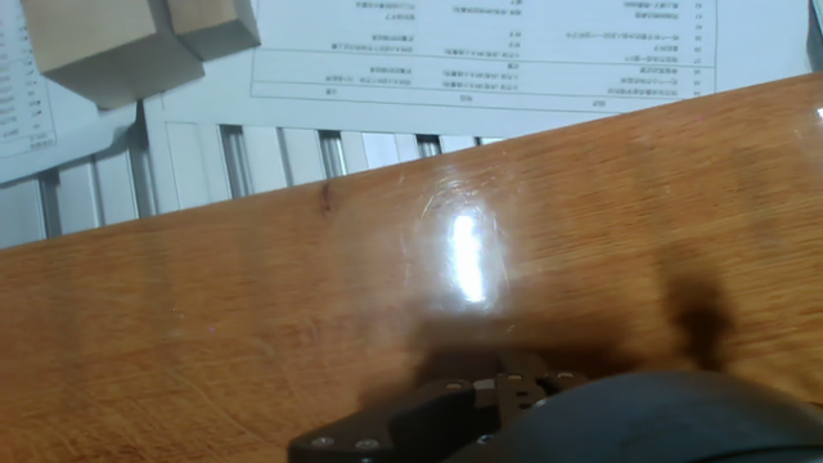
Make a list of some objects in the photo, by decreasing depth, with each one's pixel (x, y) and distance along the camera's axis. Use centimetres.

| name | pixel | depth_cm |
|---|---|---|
| white printed paper | [44, 124] | 27.8 |
| white printed paper | [494, 68] | 27.3 |
| wooden block | [111, 53] | 23.8 |

